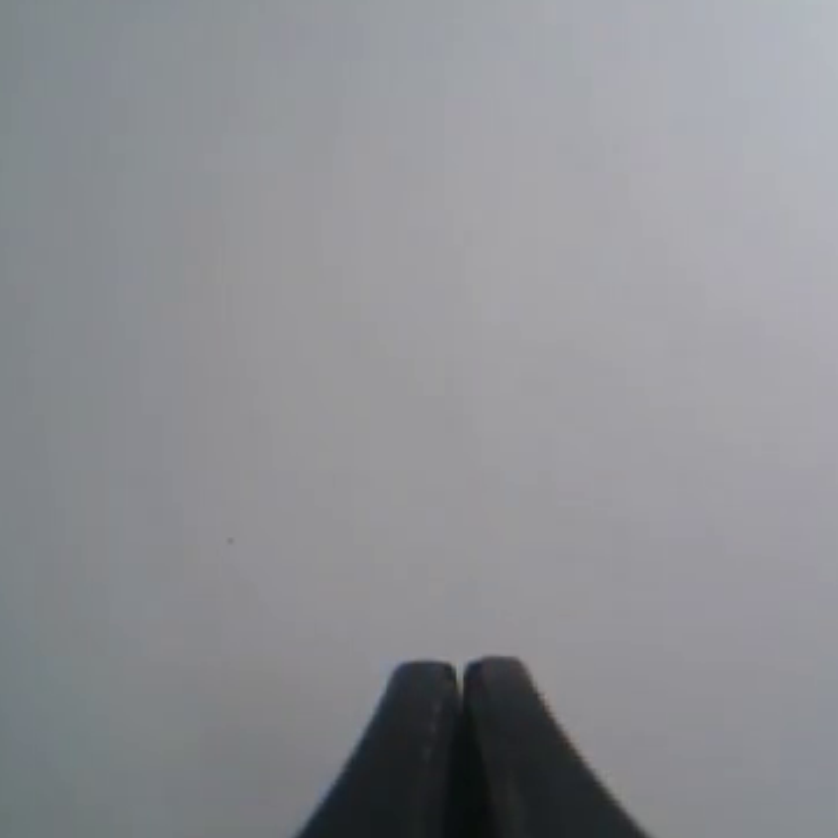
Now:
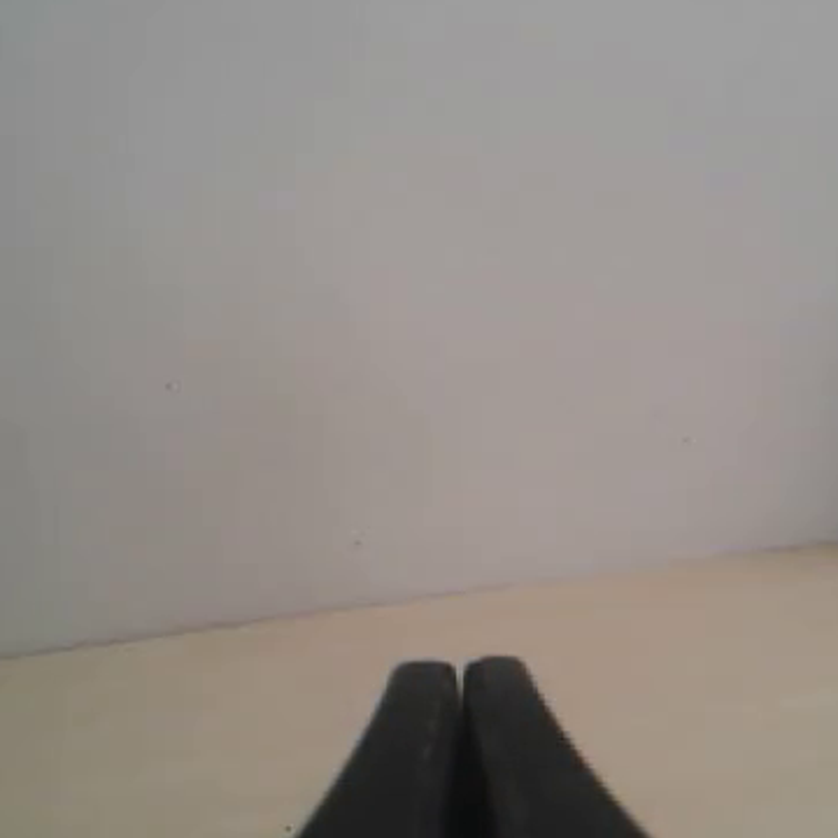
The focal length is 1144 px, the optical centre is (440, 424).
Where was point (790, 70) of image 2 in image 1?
[713, 833]
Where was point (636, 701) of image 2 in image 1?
out of view
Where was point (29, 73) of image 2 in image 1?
[135, 821]
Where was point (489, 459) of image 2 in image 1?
out of view
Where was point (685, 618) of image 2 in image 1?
out of view
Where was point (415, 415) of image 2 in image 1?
out of view
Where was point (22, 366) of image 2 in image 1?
out of view
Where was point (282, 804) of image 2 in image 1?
out of view
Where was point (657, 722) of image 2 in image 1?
out of view
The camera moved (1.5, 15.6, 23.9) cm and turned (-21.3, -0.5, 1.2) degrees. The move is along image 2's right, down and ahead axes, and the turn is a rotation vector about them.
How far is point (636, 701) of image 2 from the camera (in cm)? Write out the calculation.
In image 1: out of view, so can't triangulate
Depth ≈ 56.0 cm
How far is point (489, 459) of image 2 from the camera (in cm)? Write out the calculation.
In image 1: out of view, so can't triangulate
Depth ≈ 67.8 cm
